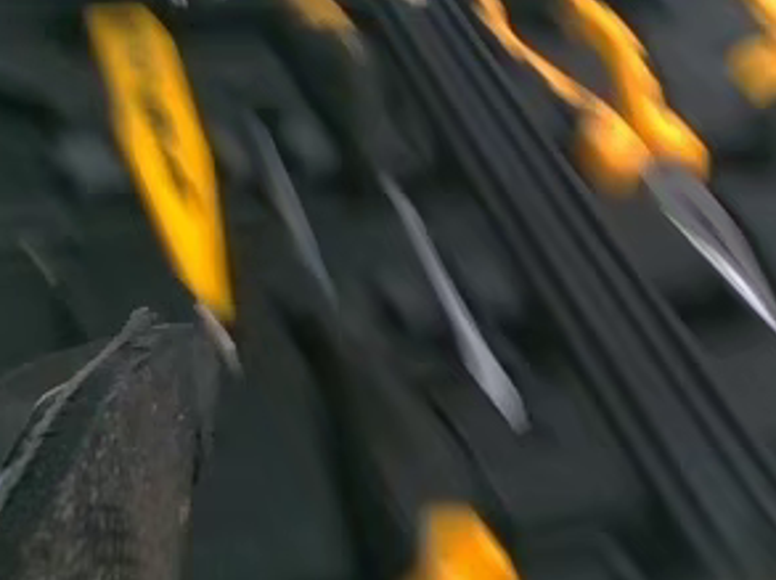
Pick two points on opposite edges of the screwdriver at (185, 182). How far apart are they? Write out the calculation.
Physical size ~ 1.8 cm
Edge pixels: (145, 196), (213, 174)
Size in the image = sqrt((213 - 145)**2 + (196 - 174)**2) = 71 px
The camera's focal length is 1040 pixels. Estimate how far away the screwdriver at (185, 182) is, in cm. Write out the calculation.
Depth = focal length * physical size / size in the image = 1040 * 1.8 / 71 = 26.4 cm
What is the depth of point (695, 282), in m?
0.257
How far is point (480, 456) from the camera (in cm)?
20.5
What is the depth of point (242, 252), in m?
0.235
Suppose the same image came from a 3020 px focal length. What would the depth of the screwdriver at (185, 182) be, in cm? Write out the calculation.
Depth = focal length * physical size / size in the image = 3020 * 1.8 / 71 = 76.6 cm
